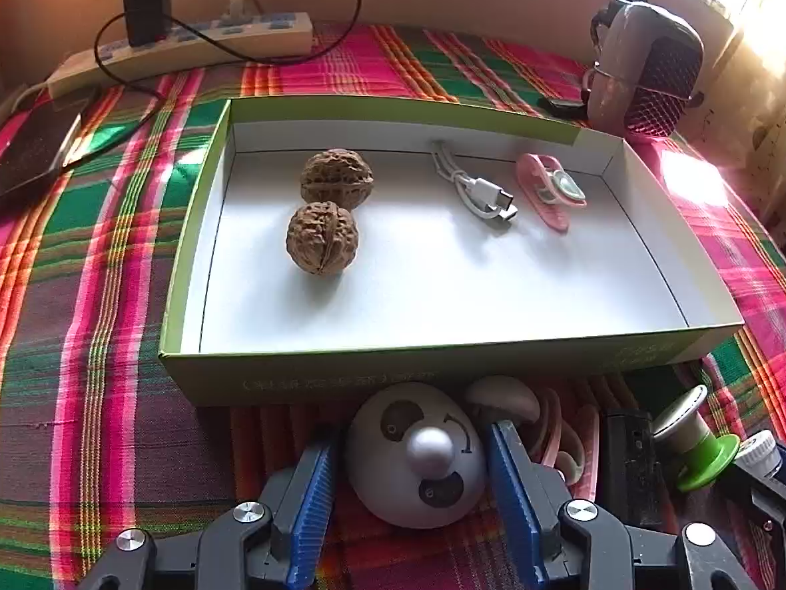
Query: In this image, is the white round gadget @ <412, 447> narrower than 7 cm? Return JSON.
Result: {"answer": true}
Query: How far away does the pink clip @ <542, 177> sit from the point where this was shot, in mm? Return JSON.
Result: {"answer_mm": 200}
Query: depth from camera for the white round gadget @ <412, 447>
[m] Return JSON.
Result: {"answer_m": 0.11}
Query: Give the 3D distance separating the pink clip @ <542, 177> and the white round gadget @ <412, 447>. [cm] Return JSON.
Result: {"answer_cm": 16}
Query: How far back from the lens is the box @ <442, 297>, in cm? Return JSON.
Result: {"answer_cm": 17}
